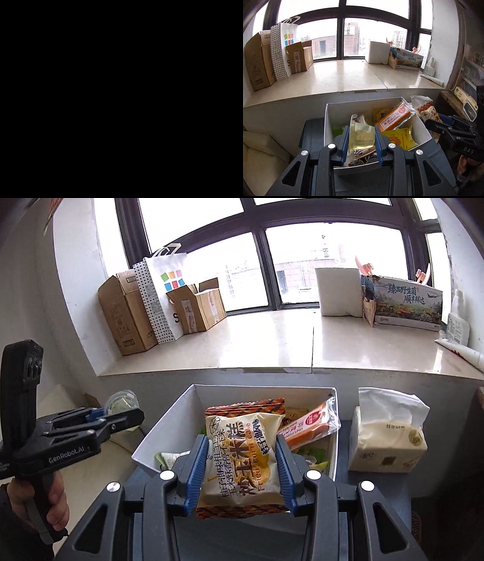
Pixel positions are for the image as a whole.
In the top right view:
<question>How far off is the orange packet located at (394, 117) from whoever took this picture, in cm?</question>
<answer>30.7 cm, roughly.</answer>
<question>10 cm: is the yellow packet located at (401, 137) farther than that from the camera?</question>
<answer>Yep.</answer>
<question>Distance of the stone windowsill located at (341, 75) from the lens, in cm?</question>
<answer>Its depth is about 45.2 cm.</answer>
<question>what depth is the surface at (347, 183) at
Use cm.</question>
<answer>I'd estimate 19.9 cm.</answer>
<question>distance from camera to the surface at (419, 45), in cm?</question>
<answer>The depth is 67.6 cm.</answer>
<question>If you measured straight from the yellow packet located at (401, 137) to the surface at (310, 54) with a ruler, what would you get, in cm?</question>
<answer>Somewhere around 80.7 cm.</answer>
